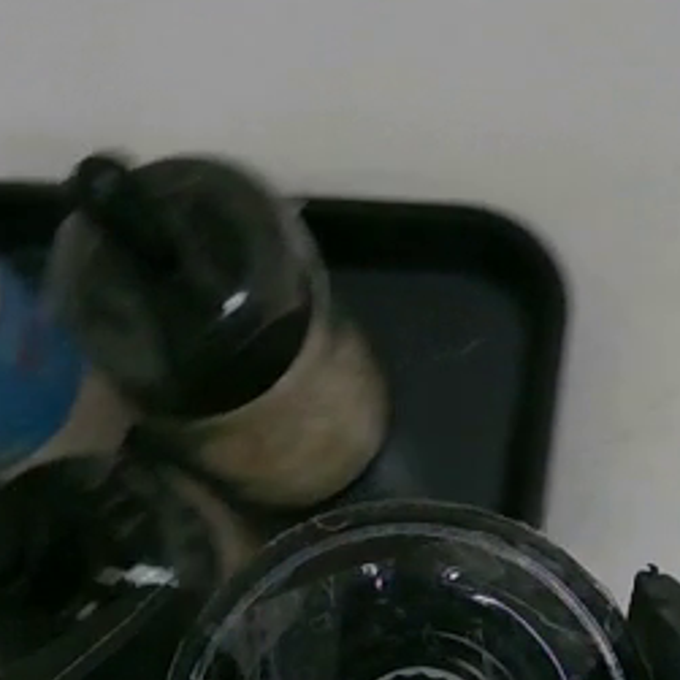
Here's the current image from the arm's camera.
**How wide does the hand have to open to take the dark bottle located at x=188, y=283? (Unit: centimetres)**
Around 5.7 centimetres

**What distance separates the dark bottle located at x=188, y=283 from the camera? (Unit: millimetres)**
Around 250 millimetres

